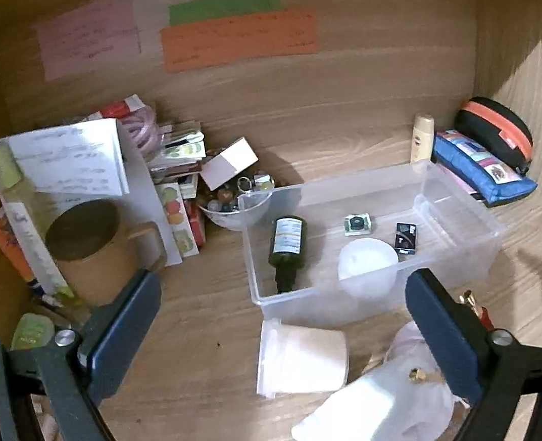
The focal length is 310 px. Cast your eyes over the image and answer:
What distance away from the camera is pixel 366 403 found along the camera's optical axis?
18.9 centimetres

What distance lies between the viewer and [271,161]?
46.8cm

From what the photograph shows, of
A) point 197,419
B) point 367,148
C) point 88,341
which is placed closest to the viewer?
point 88,341

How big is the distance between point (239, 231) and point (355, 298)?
0.687ft

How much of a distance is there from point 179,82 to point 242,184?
16.2 cm

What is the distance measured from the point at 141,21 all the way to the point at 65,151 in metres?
0.204

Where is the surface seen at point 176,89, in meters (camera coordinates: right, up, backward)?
(-0.128, 0.172, -0.375)

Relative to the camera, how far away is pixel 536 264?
291 millimetres

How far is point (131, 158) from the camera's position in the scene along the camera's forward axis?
28.1 centimetres

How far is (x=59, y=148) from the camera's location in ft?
0.760

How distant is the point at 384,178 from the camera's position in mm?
383

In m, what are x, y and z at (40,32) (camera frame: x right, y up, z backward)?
(-0.317, 0.237, -0.272)

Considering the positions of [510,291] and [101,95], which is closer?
[510,291]

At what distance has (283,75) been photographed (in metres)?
0.395

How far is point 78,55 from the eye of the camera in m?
0.310

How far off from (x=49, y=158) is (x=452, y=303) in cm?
32.0

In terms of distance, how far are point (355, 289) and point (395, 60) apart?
362 millimetres

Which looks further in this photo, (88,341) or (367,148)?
(367,148)

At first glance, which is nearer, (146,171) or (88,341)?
(88,341)

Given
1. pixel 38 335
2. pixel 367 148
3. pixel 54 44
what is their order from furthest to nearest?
pixel 367 148 > pixel 54 44 > pixel 38 335

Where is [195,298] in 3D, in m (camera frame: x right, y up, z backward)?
(-0.087, -0.090, -0.342)

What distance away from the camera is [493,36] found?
354 millimetres

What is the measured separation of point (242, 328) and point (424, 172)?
307 millimetres
